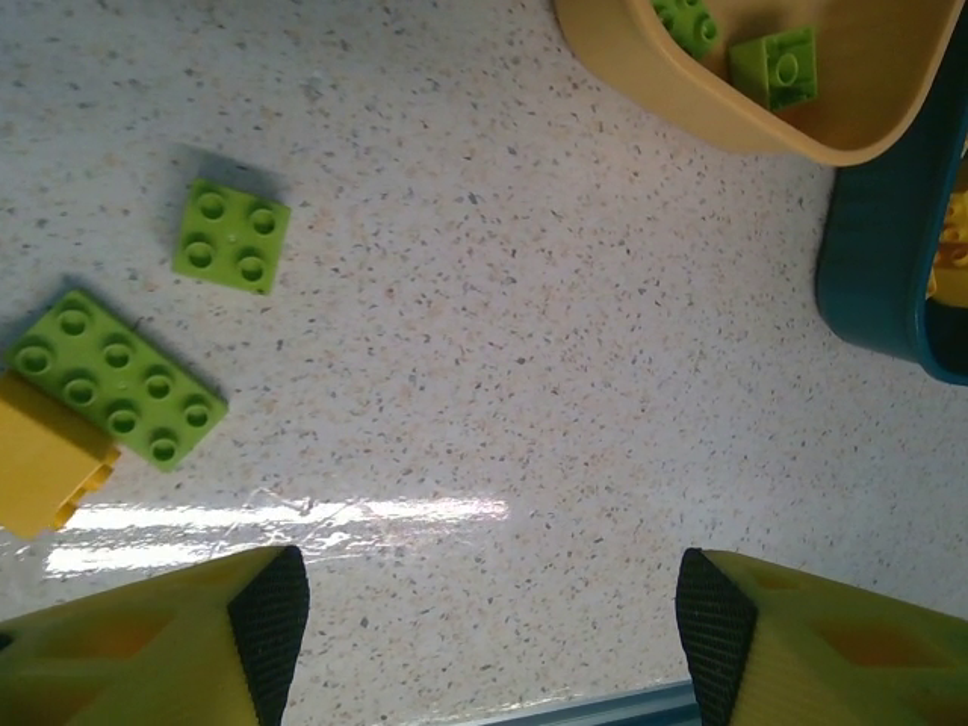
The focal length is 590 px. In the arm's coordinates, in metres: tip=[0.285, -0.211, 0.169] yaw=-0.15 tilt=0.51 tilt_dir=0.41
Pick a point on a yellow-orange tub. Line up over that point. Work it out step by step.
Yellow-orange tub: at (713, 115)
Spot straight below the gripper: (323, 374)
Offset right in the image ≈ 0.146 m
Offset up in the image ≈ 0.100 m
Image right, in the arm's axes = (cos(yaw), sin(yaw)) = (cos(-0.15), sin(-0.15)) = (0.989, -0.149)
Image up, in the arm's axes = (-sin(yaw), cos(yaw)) = (0.149, 0.989)
Move = offset right × image right + offset up × image up = 0.146 × (0.989, -0.149) + 0.100 × (0.149, 0.989) = (0.159, 0.077) m
Goal = tip + move = (0.285, -0.211) + (0.159, 0.077) = (0.444, -0.134) m
Distance to move = √(0.159² + 0.077²) = 0.177 m
Lined up before the move (within 0.02 m)? 0.177 ≥ 0.02, so no
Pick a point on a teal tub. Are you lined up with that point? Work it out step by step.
Teal tub: at (884, 288)
Spot straight below the gripper: (323, 374)
Offset right in the image ≈ 0.258 m
Offset up in the image ≈ 0.030 m
Image right, in the arm's axes = (cos(yaw), sin(yaw)) = (cos(-0.15), sin(-0.15)) = (0.989, -0.149)
Image up, in the arm's axes = (-sin(yaw), cos(yaw)) = (0.149, 0.989)
Move = offset right × image right + offset up × image up = 0.258 × (0.989, -0.149) + 0.030 × (0.149, 0.989) = (0.260, -0.009) m
Goal = tip + move = (0.285, -0.211) + (0.260, -0.009) = (0.545, -0.220) m
Distance to move = √(0.260² + (-0.009)²) = 0.260 m
Lined up (within 0.02 m)? 0.260 ≥ 0.02, so no
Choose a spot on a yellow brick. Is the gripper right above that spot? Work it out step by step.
Yellow brick: at (46, 459)
Spot straight below the gripper: (323, 374)
Offset right in the image ≈ -0.088 m
Offset up in the image ≈ -0.011 m
Image right, in the arm's axes = (cos(yaw), sin(yaw)) = (cos(-0.15), sin(-0.15)) = (0.989, -0.149)
Image up, in the arm's axes = (-sin(yaw), cos(yaw)) = (0.149, 0.989)
Move = offset right × image right + offset up × image up = -0.088 × (0.989, -0.149) + (-0.011) × (0.149, 0.989) = (-0.089, 0.002) m
Goal = tip + move = (0.285, -0.211) + (-0.089, 0.002) = (0.196, -0.209) m
Distance to move = √((-0.089)² + 0.002²) = 0.089 m
Lined up (within 0.02 m)? 0.089 ≥ 0.02, so no
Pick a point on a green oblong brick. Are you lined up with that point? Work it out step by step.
Green oblong brick: at (117, 397)
Spot straight below the gripper: (323, 374)
Offset right in the image ≈ -0.071 m
Offset up in the image ≈ 0.000 m
Image right, in the arm's axes = (cos(yaw), sin(yaw)) = (cos(-0.15), sin(-0.15)) = (0.989, -0.149)
Image up, in the arm's axes = (-sin(yaw), cos(yaw)) = (0.149, 0.989)
Move = offset right × image right + offset up × image up = -0.071 × (0.989, -0.149) + 0.000 × (0.149, 0.989) = (-0.070, 0.011) m
Goal = tip + move = (0.285, -0.211) + (-0.070, 0.011) = (0.215, -0.200) m
Distance to move = √((-0.070)² + 0.011²) = 0.071 m
Lined up (within 0.02 m)? 0.071 ≥ 0.02, so no
